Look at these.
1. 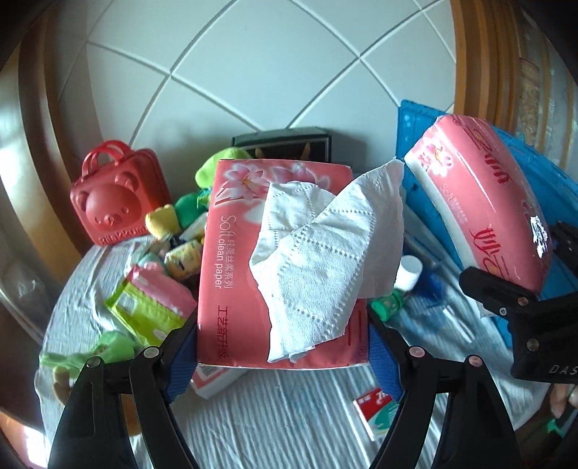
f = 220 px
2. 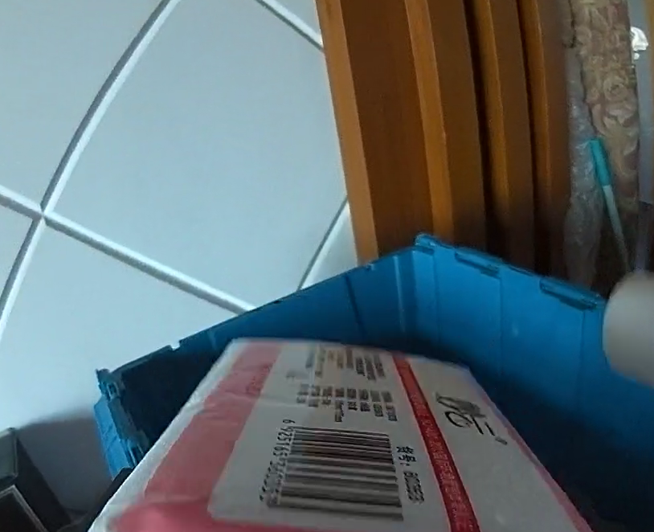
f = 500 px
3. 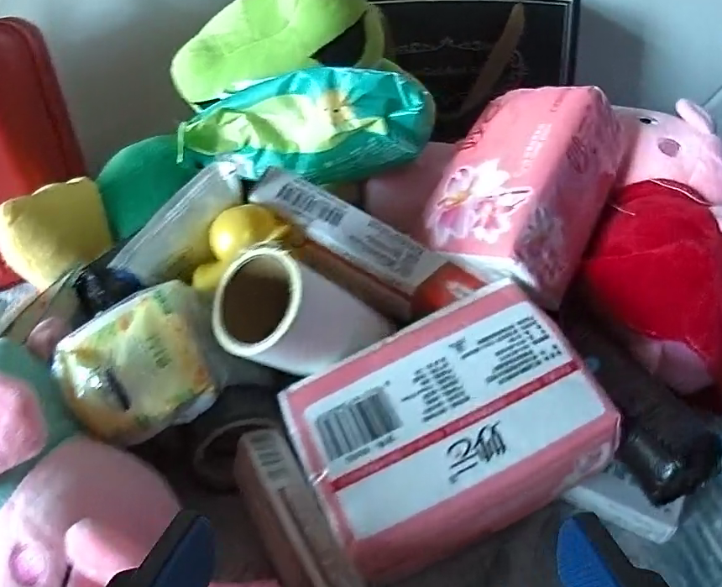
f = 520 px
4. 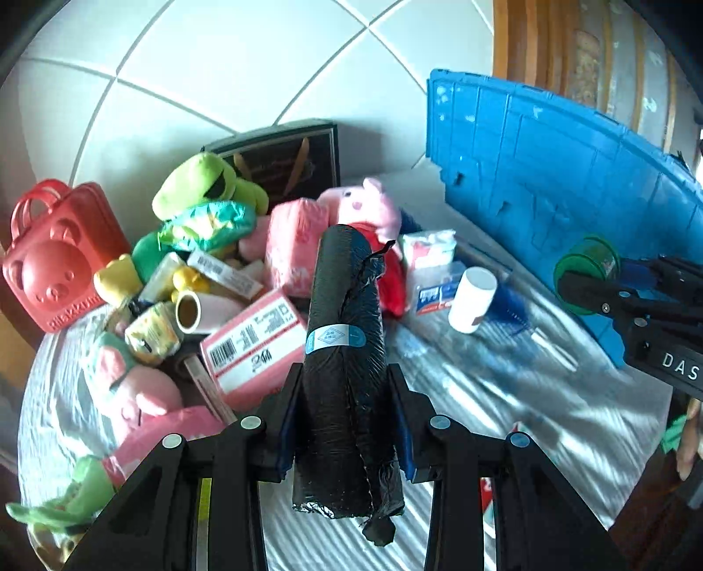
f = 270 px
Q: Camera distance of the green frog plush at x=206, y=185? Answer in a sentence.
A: Its depth is about 31 cm.
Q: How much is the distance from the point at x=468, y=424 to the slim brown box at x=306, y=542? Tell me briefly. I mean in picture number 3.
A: About 8 cm.
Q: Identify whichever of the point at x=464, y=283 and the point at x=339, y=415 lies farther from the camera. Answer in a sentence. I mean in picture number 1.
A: My answer is the point at x=339, y=415.
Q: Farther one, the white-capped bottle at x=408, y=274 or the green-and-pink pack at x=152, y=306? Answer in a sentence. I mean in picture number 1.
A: The more distant is the white-capped bottle.
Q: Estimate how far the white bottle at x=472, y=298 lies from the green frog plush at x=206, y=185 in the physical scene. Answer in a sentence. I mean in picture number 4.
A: I get 37 cm.
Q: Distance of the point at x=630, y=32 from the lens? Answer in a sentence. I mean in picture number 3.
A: I'd say 56 cm.
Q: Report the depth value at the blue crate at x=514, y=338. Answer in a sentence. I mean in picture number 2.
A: The depth is 48 cm.
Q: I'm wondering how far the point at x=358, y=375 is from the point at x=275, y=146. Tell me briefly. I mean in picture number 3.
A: Around 15 cm.
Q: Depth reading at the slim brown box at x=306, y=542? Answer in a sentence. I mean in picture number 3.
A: I'd say 18 cm.
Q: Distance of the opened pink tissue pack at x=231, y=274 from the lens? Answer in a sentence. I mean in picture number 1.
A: Its depth is about 10 cm.
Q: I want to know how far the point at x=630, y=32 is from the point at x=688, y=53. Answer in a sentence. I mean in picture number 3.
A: That's roughly 11 cm.
